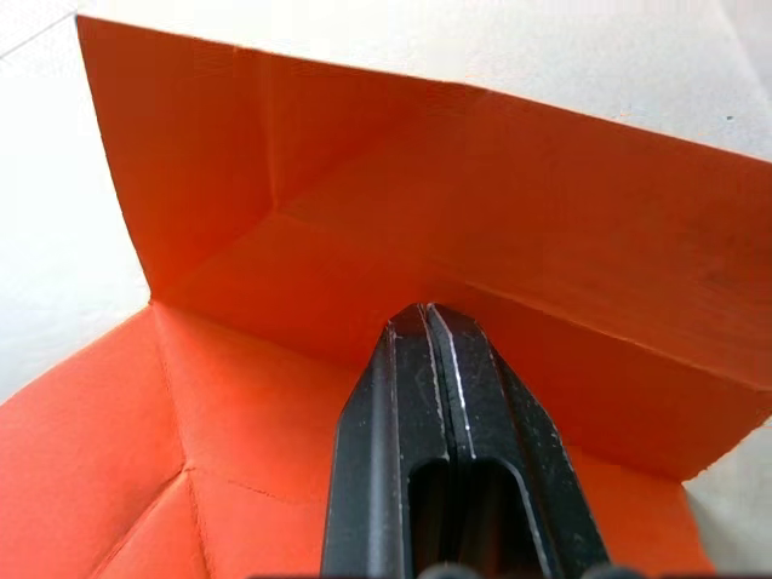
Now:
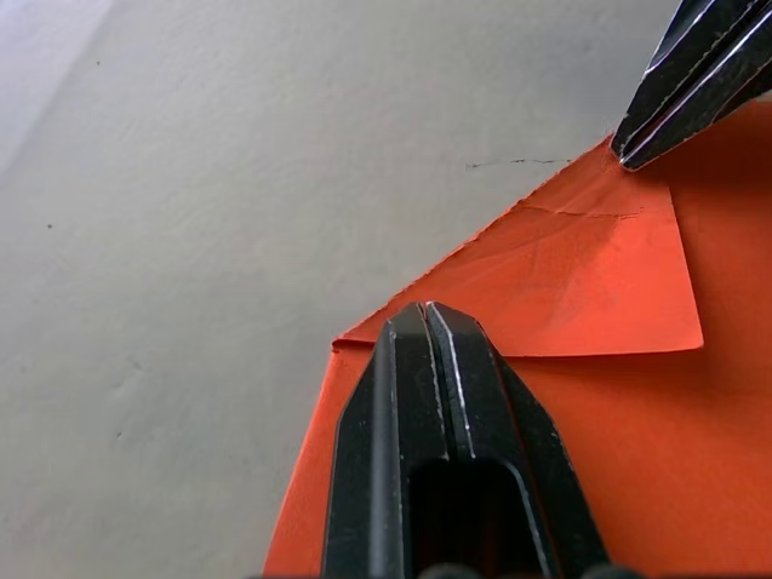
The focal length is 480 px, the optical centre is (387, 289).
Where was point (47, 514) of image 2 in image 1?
out of view
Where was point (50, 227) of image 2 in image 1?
out of view
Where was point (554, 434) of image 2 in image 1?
on the gripper
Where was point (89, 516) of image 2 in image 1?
out of view
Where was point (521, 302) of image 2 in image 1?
out of view
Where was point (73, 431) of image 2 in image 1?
out of view
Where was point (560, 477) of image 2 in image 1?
on the gripper
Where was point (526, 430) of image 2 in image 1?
on the gripper
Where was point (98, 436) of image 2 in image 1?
out of view
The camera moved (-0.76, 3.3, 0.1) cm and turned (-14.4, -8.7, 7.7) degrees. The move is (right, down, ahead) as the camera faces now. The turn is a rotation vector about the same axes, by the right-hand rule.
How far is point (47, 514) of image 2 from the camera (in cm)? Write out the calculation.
Match in image 1: out of view, so can't triangulate
Estimated depth ~ 10.0 cm
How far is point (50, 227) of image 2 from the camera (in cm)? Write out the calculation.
Match in image 1: out of view, so can't triangulate
Estimated depth ~ 13.4 cm
